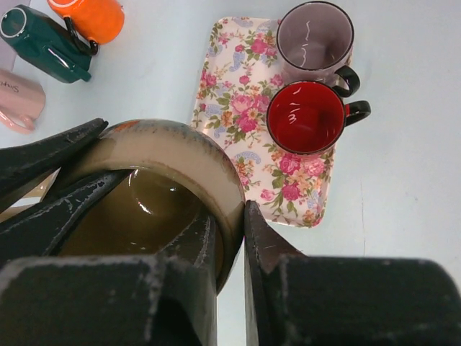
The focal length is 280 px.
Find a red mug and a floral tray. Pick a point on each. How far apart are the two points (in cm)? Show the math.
Red mug: pixel (307, 114), depth ~ 38.8 cm
Floral tray: pixel (240, 79), depth ~ 43.4 cm
Offset in the image plane ~ 11.1 cm
Depth offset = 43.4 - 38.8 = 4.6 cm
Total distance = sqrt(offset in the image plane**2 + depth offset**2) = sqrt(11.1**2 + 4.6**2) = 12.0 cm
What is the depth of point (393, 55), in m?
0.39
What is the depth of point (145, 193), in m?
0.17
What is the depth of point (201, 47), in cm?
45.7
